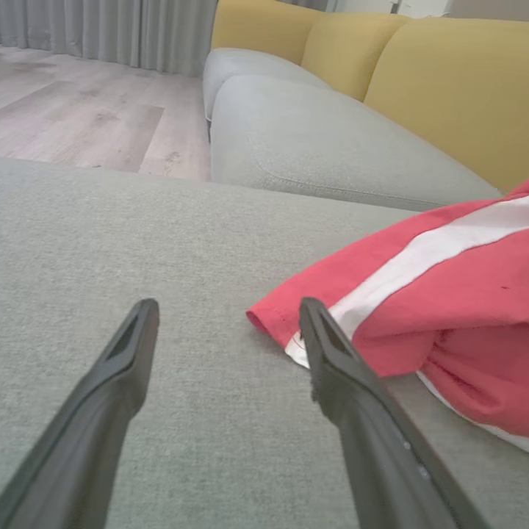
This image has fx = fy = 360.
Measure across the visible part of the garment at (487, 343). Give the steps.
True span ≈ 15.8 cm
Edges: (443, 207), (522, 448)
Span in pixels = √((522 − 443)² + (448 − 207)²) = 254 px
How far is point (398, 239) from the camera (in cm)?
23.9
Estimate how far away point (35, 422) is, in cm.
15.7
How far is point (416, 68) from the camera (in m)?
1.151
